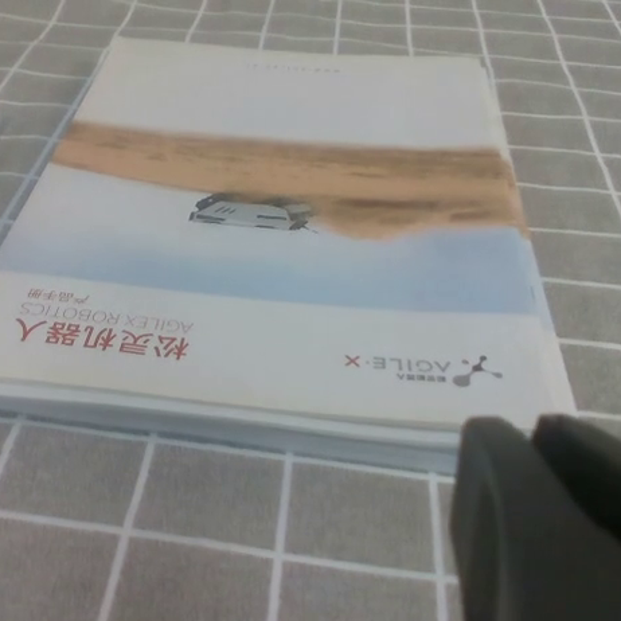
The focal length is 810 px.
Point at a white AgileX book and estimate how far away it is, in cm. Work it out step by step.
Location: (264, 230)
Opposite edges: (24, 206), (538, 277)
Size in pixels = √((538 - 24)² + (277 - 206)²) = 519 px
True size ≈ 21.5 cm
Distance = focal length × true size / size in pixels = 810 × 21.5 / 519 = 33.6 cm
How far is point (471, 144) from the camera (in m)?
0.39
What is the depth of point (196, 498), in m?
0.26
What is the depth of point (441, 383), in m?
0.28
